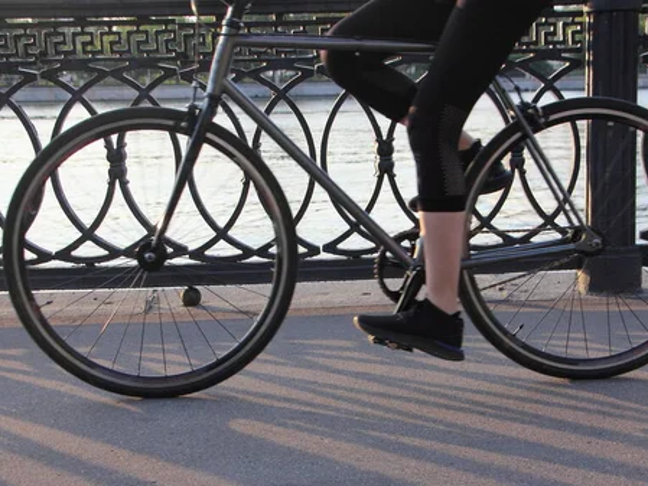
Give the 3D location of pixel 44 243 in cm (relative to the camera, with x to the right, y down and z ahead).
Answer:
(-161, 0, 666)

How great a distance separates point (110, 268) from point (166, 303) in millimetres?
344

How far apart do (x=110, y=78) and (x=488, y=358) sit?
2401 mm

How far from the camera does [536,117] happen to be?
12.5 ft

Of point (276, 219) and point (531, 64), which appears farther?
point (531, 64)

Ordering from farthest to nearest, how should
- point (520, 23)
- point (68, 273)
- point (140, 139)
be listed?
point (68, 273)
point (140, 139)
point (520, 23)

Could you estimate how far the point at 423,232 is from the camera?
3606 mm

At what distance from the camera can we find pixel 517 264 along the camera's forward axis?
13.9 ft

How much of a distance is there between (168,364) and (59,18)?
6.58 feet

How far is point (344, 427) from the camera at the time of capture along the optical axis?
11.9 ft

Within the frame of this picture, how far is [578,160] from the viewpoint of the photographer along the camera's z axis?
5.34 meters

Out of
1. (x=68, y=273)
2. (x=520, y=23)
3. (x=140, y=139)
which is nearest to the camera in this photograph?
(x=520, y=23)

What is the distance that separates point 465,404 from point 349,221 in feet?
5.18

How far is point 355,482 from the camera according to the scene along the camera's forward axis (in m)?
3.18

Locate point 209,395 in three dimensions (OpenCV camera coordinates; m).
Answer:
(-0.39, 0.52, 3.93)

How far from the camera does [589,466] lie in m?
3.24

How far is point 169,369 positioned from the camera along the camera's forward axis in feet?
13.5

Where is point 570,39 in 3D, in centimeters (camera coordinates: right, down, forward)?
(116, -96, 545)

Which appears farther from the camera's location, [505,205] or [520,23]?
[505,205]

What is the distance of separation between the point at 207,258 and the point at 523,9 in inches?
92.0

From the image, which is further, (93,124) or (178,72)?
(178,72)

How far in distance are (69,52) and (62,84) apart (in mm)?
153

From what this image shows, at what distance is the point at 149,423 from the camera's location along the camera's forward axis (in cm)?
366
